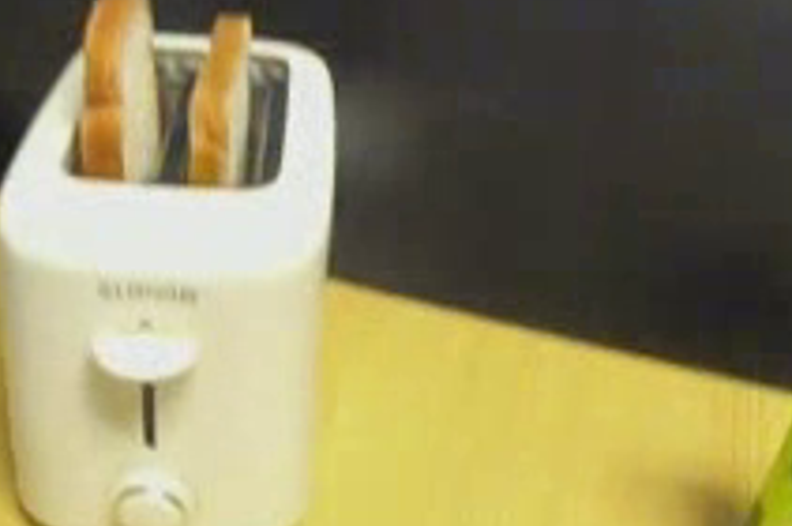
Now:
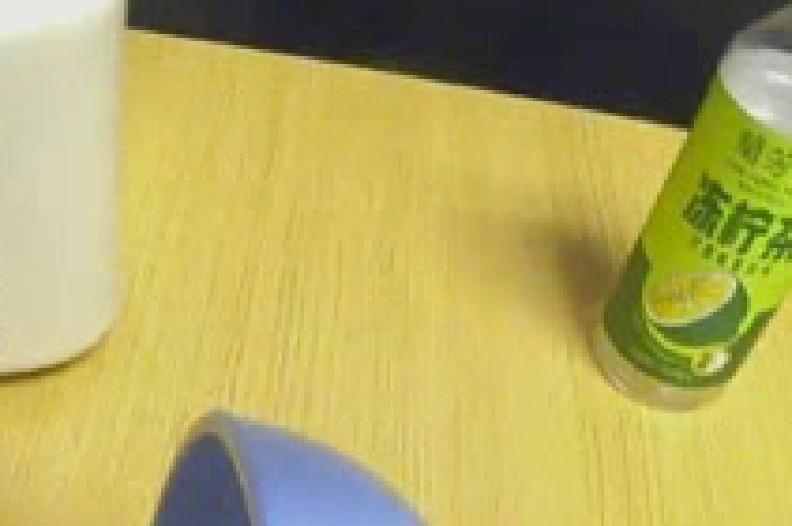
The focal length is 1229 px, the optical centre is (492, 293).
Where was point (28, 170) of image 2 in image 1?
[237, 385]
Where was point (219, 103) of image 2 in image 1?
[408, 353]
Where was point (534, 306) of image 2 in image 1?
out of view
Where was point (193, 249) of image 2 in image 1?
[384, 469]
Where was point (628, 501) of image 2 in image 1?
out of view
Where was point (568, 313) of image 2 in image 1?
out of view
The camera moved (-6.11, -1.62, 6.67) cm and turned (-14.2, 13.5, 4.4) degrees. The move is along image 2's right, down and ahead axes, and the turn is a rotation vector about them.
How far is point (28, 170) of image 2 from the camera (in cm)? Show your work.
Match in image 1: (237, 385)
Lens distortion: too large to triangulate
Estimated depth ≈ 33.2 cm
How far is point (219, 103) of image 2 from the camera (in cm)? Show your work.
Match in image 1: (408, 353)
Lens distortion: too large to triangulate
Estimated depth ≈ 55.1 cm
